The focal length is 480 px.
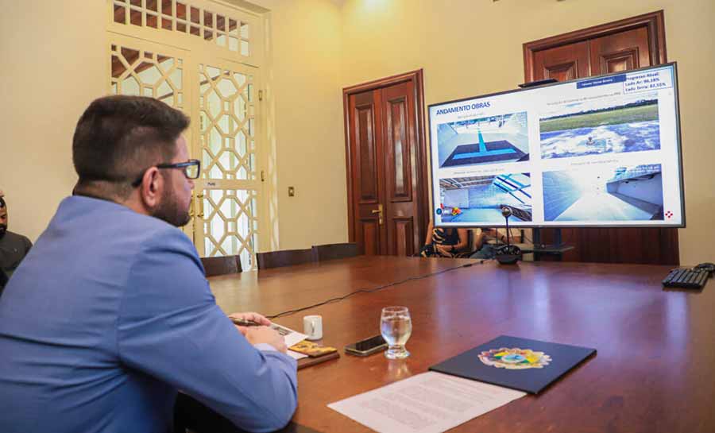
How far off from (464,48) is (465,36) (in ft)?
0.40

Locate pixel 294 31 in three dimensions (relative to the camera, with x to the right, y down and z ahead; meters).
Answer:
(-0.67, -1.96, 5.06)

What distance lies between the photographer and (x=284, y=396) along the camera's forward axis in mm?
717

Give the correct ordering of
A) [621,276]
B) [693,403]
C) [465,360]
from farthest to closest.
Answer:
[621,276] → [465,360] → [693,403]

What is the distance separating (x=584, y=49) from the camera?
3936mm

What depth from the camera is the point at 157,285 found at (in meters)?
0.69

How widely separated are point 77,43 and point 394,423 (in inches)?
151

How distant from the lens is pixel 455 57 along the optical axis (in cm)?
461

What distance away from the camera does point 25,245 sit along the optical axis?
10.2ft

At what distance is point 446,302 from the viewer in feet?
4.82

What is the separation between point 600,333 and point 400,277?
1003 millimetres

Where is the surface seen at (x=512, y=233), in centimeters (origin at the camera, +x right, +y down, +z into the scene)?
(135, 15, 415)

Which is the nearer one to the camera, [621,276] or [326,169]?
[621,276]

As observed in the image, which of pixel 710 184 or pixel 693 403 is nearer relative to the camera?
pixel 693 403

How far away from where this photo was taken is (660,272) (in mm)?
1917

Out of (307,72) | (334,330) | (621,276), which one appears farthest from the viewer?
(307,72)

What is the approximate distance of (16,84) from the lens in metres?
3.19

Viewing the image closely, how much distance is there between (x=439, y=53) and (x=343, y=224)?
83.4 inches

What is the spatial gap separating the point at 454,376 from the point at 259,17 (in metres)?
4.74

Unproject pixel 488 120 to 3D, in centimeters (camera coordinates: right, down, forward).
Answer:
(84, -61, 304)

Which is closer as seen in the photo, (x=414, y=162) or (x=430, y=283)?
(x=430, y=283)

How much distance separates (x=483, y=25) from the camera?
14.5 ft

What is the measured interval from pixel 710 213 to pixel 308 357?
3631mm
